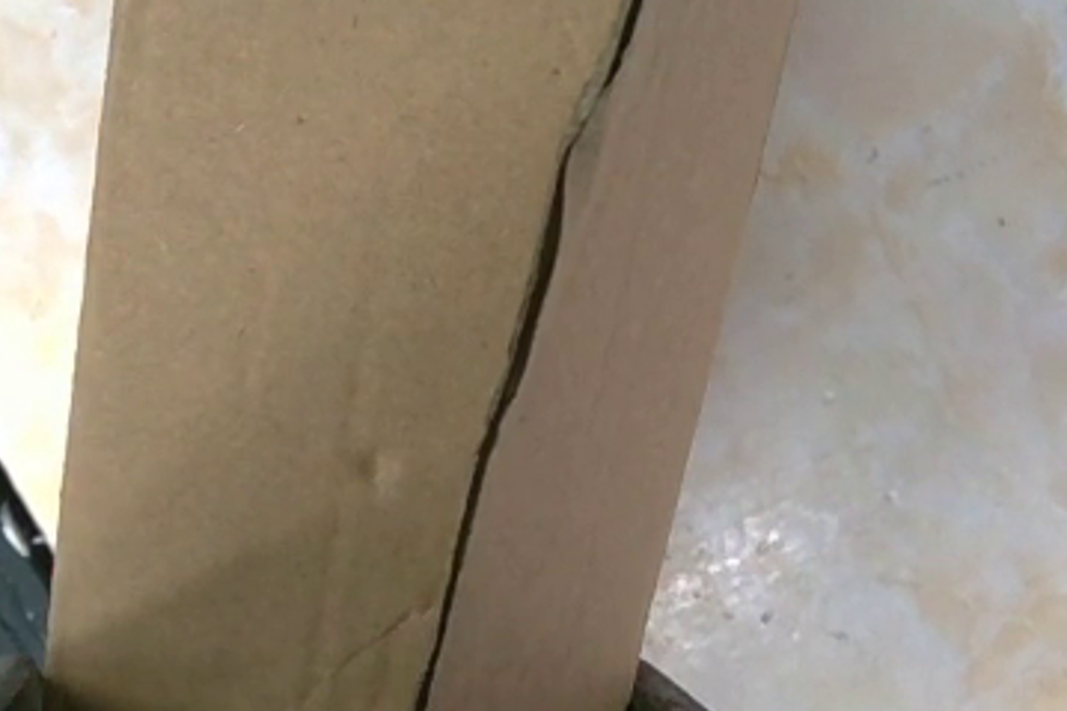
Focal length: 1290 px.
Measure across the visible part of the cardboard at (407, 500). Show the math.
True size ≈ 6.2 cm
Endpoints: (70, 465), (667, 527)
Size in pixels = sqrt((667 - 70)^2 + (527 - 465)^2) = 600 px
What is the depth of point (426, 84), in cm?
11.1
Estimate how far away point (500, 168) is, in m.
0.111
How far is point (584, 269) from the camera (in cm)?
11.5
